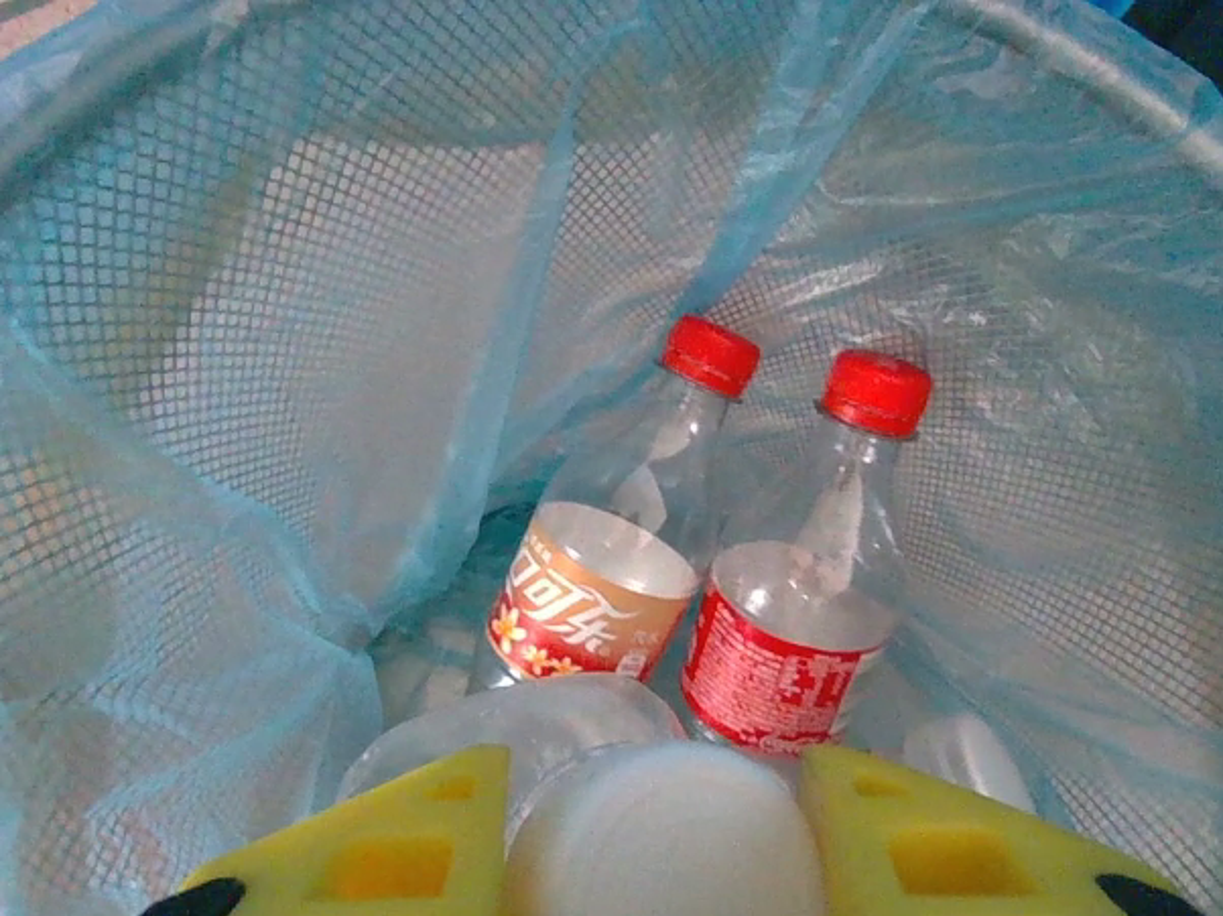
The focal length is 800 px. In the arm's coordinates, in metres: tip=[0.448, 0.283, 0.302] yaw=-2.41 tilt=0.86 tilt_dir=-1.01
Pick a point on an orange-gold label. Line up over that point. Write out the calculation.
Orange-gold label: at (592, 585)
Where the gripper would land: (664, 790)
Offset right in the image ~ 0.006 m (as if seen from straight overhead; perspective puts the point's pixel left of the landing spot)
Offset up in the image ~ 0.065 m
Image right, in the arm's axes = (cos(yaw), sin(yaw)) = (cos(-2.41), sin(-2.41)) = (-0.744, -0.668)
Image up, in the arm's axes = (-sin(yaw), cos(yaw)) = (0.668, -0.744)
Move = offset right * image right + offset up * image up = 0.006 * (-0.744, -0.668) + 0.065 * (0.668, -0.744) = (0.039, -0.052) m
Goal = tip + move = (0.448, 0.283) + (0.039, -0.052) = (0.487, 0.231) m
Length of the move = sqrt(0.039**2 + (-0.052)**2) = 0.065 m
Lined up to begin with (within 0.02 m)? 0.065 >= 0.02, so no
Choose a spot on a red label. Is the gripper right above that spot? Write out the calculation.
Red label: at (773, 681)
Where the gripper would land: (664, 790)
Offset right in the image ~ 0.064 m
Offset up in the image ~ 0.037 m
Image right, in the arm's axes = (cos(yaw), sin(yaw)) = (cos(-2.41), sin(-2.41)) = (-0.744, -0.668)
Image up, in the arm's axes = (-sin(yaw), cos(yaw)) = (0.668, -0.744)
Move = offset right * image right + offset up * image up = 0.064 * (-0.744, -0.668) + 0.037 * (0.668, -0.744) = (-0.023, -0.070) m
Goal = tip + move = (0.448, 0.283) + (-0.023, -0.070) = (0.425, 0.213) m
Length of the move = sqrt((-0.023)**2 + (-0.070)**2) = 0.074 m
Lined up (within 0.02 m)? 0.074 >= 0.02, so no
